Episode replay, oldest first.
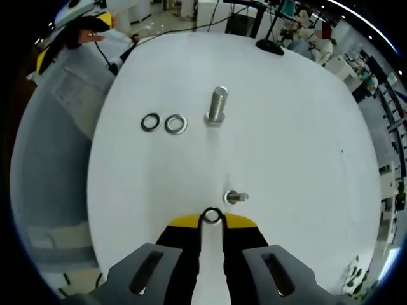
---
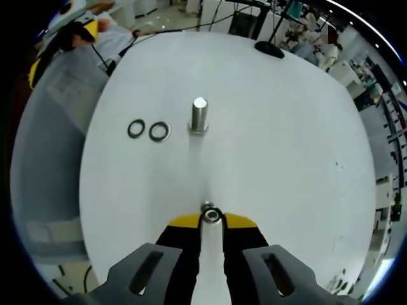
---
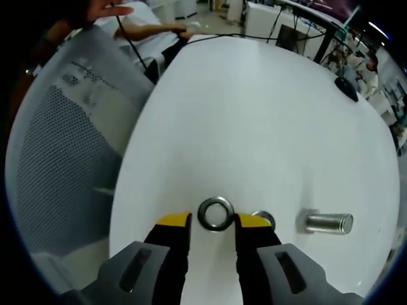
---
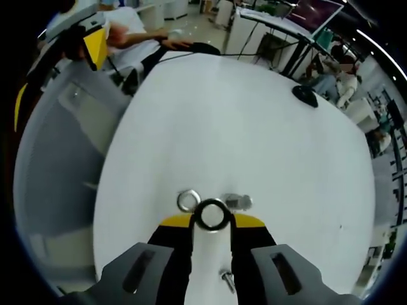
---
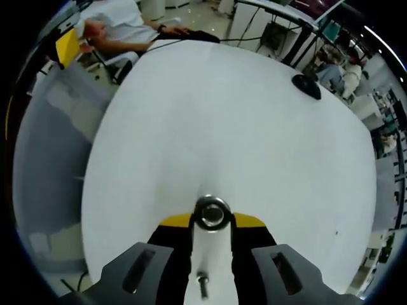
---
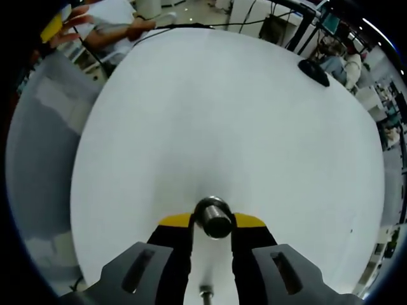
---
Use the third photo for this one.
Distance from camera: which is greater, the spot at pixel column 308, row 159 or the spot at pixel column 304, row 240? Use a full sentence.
Of the spot at pixel column 308, row 159 and the spot at pixel column 304, row 240, the one farther from the camera is the spot at pixel column 308, row 159.

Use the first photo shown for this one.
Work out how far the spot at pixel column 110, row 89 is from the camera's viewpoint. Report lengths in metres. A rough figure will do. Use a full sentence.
Along the camera's viewing axis, the spot at pixel column 110, row 89 is 0.22 meters out.

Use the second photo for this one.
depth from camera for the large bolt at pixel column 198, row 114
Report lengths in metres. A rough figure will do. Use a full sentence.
From where the picture was taken, the large bolt at pixel column 198, row 114 is about 0.16 meters away.

